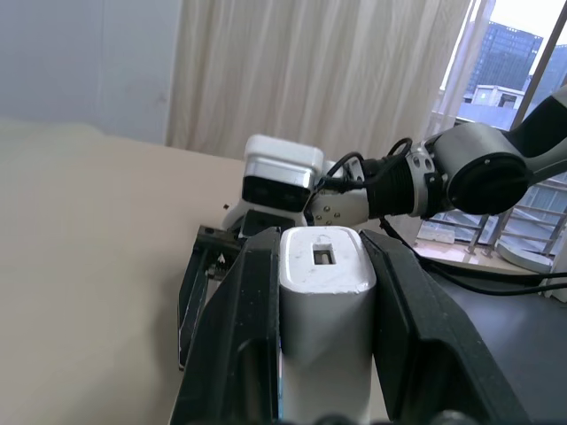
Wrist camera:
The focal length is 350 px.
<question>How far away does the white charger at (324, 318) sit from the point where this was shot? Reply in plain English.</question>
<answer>Somewhere near 0.076 m.</answer>
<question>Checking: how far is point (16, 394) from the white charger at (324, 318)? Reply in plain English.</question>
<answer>0.173 m</answer>
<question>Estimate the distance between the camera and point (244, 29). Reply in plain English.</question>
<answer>I'd estimate 1.093 m.</answer>
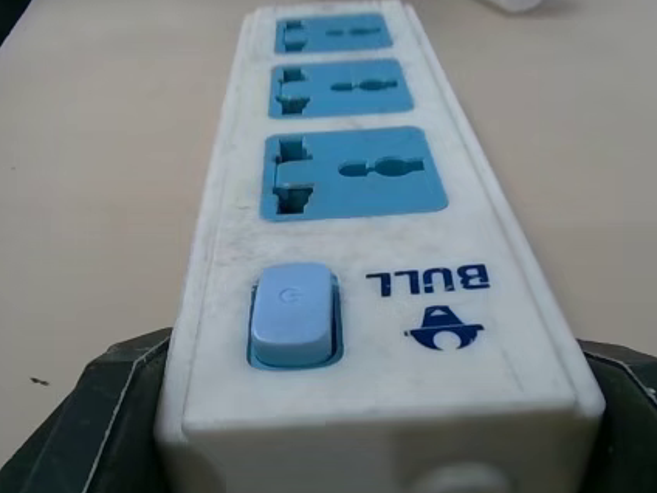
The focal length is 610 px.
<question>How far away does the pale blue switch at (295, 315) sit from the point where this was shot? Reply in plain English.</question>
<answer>Somewhere near 0.079 m.</answer>
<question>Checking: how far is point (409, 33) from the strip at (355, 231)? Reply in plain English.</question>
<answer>0.098 m</answer>
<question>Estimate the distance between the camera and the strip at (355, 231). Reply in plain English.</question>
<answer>I'd estimate 0.101 m.</answer>
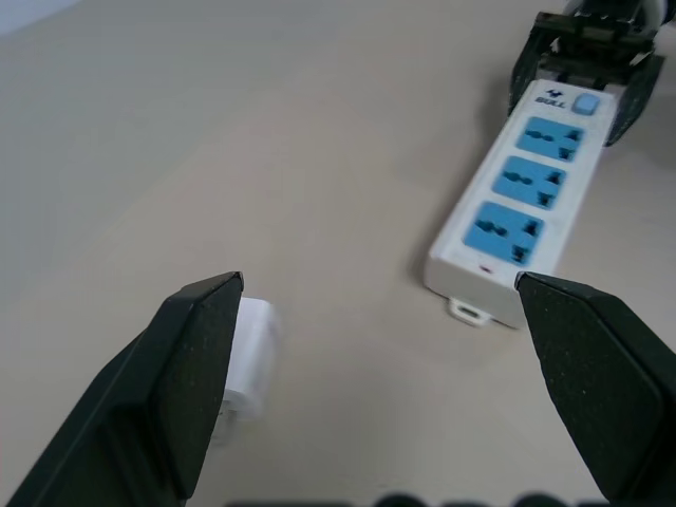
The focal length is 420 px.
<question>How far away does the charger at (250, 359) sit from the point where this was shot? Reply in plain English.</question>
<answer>Somewhere near 0.188 m.</answer>
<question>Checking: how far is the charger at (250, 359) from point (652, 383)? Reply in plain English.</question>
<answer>0.157 m</answer>
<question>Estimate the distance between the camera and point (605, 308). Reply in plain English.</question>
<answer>I'd estimate 0.074 m.</answer>
